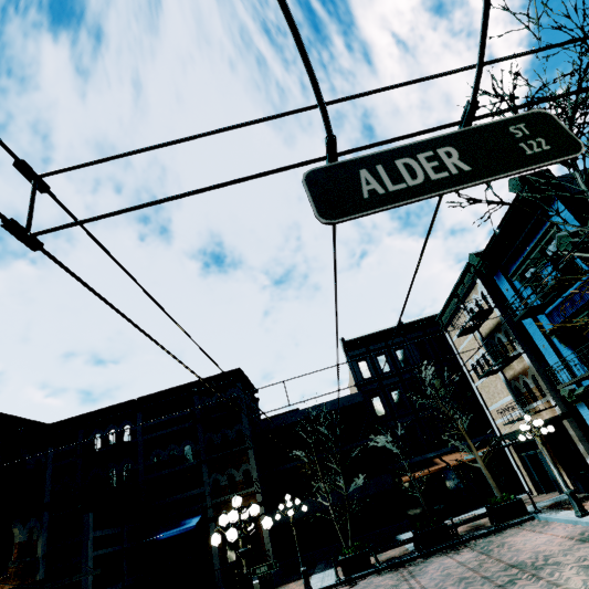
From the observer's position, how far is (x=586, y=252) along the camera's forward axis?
1129 cm

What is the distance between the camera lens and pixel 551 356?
14.6 m

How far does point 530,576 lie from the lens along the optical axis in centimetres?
894

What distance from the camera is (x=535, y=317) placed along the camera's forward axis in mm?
15241

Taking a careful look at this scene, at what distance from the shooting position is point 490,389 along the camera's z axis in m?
21.3

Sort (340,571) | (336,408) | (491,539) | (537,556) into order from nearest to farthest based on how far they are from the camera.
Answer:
(537,556)
(491,539)
(340,571)
(336,408)

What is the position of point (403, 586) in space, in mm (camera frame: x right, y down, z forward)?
(3729, 9929, 11617)

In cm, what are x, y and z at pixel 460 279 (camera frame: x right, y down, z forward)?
(987, -89, 2062)

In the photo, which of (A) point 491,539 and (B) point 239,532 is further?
(A) point 491,539

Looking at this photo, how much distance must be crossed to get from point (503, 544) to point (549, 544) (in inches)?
83.3

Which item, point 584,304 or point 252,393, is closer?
point 584,304

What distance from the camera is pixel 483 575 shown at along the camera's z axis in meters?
10.2

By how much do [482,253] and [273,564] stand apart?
15460 mm

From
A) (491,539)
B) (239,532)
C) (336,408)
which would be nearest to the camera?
(239,532)

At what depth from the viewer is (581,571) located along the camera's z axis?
8.21 metres

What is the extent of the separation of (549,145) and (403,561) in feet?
57.9

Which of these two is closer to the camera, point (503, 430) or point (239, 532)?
point (239, 532)

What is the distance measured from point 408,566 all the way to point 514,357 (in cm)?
1063

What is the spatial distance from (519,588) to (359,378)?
19160mm

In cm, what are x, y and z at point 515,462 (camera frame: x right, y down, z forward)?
(1328, 1011, 2041)

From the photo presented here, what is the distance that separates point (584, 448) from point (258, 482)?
17.0m

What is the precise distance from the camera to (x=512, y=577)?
30.5ft

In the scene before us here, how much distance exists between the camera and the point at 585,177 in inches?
303
